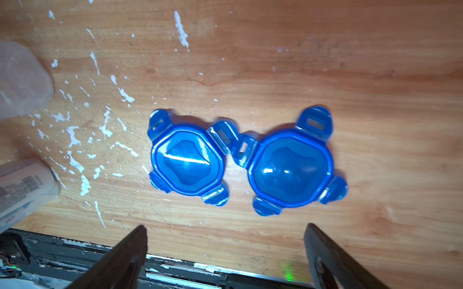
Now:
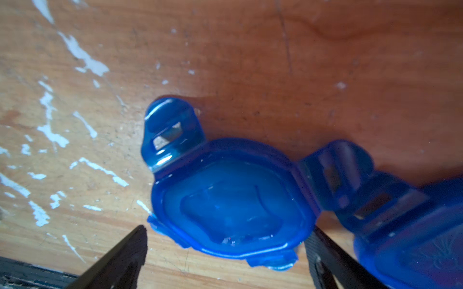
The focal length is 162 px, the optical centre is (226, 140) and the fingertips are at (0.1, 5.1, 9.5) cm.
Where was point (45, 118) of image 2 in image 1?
[104, 122]
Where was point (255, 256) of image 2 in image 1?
[204, 192]
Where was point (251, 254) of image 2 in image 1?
[202, 190]
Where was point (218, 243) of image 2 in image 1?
[184, 184]
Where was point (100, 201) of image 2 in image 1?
[122, 169]
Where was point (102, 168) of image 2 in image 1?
[126, 147]
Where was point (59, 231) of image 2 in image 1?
[94, 198]
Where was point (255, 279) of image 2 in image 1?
[211, 221]
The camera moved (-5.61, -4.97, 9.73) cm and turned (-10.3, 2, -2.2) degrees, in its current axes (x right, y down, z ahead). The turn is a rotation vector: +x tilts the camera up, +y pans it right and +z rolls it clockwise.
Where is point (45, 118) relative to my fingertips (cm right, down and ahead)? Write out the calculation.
Match in image 1: (104, 122)
Lens distortion: small
Corrected for the turn = (104, 122) rotated by (10.3, -2, 2.2) degrees = (91, 85)
Parallax in x = 91 - 45 = 46 px
Pixels from centre = 91 - 226 = -135 px
Depth = (focal length · move right - pixels from centre · move ahead) / parallax = (162 · (-5.61) - (-135) · 9.73) / 46 = (-908.82 - (-1313.55)) / 46 = 404.73 / 46 = 8.8 cm
Right of the camera = (x - centre x) · depth / focal length = (45 - 226) · 8.8 / 162 = -9.8 cm
Down from the camera = (y - centre y) · depth / focal length = (118 - 140) · 8.8 / 162 = -1.2 cm
Offset = (right, down, depth) - fingertips = (-9.8, -1.2, 8.8) - (0.1, 5.1, 9.5) = (-9.9, -6.3, -0.7) cm
Between the fingers? no
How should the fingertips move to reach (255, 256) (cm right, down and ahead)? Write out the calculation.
Match in image 1: (204, 192)
Lens distortion: small
Corrected for the turn = (204, 192) rotated by (10.3, -2, 2.2) degrees = (198, 161)
Parallax in y = 161 - 256 = -95 px
Pixels from centre = 161 - 140 = 21 px
Depth = (focal length · move down - pixels from centre · move ahead) / parallax = (162 · (-4.97) - 21 · 9.73) / (-95) = (-805.14 - 204.33) / (-95) = -1009.47 / (-95) = 10.6 cm
Right of the camera ≈ 1.9 cm
Down from the camera ≈ 7.1 cm
Offset = (right, down, depth) - fingertips = (1.9, 7.1, 10.6) - (0.1, 5.1, 9.5) = (1.8, 2.0, 1.1) cm
Between the fingers? no
